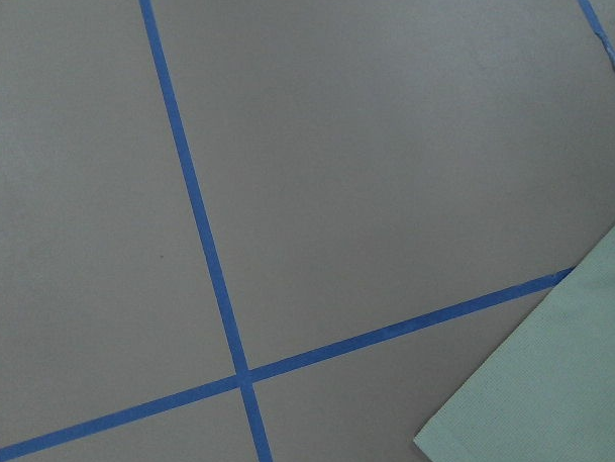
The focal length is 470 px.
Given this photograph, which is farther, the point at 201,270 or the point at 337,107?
the point at 337,107

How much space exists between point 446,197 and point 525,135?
9.3 cm

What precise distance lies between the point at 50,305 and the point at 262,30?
11.72 inches

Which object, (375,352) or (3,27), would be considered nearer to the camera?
(375,352)

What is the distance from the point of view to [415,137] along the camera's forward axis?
0.410m

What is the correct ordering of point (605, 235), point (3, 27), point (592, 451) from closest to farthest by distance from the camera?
point (592, 451) → point (605, 235) → point (3, 27)

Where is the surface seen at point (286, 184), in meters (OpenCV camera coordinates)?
(-0.018, -0.039, 0.399)

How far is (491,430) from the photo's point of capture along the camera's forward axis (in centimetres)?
35.7

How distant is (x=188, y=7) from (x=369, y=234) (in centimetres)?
26.8

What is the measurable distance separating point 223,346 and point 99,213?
0.151 metres

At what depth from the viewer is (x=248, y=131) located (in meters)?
0.409

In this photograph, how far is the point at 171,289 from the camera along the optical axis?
0.378 meters

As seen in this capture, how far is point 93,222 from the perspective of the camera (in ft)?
1.278

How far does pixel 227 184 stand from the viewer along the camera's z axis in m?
0.398

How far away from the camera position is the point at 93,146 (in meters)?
0.405

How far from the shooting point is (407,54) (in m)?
0.428

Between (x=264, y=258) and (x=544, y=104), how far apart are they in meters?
0.284

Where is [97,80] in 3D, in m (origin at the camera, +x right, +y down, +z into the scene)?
(-0.186, -0.134, 0.418)

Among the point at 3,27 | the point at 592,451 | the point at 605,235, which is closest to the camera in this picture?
the point at 592,451

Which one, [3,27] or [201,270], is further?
[3,27]

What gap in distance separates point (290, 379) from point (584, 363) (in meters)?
0.233

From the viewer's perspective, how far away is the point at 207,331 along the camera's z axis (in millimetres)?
372

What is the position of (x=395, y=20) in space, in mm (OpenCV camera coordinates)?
(81, -195, 436)
